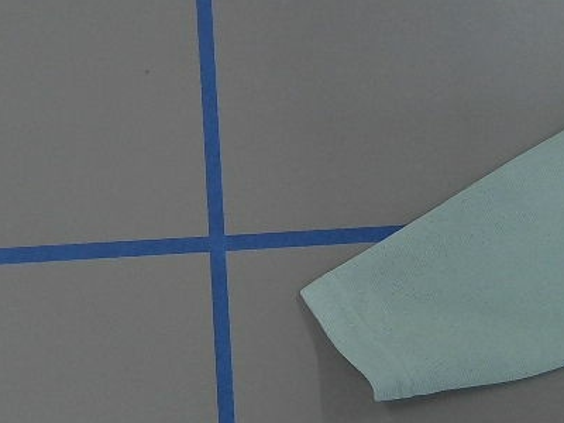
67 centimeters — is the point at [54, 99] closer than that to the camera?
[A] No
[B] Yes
[B]
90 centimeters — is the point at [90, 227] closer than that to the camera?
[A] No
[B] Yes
[B]
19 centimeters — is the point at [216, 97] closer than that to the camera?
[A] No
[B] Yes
[A]
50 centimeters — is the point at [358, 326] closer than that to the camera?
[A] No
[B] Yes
[B]
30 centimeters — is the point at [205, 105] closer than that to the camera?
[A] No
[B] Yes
[A]
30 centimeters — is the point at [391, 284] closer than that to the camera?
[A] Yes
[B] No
[B]
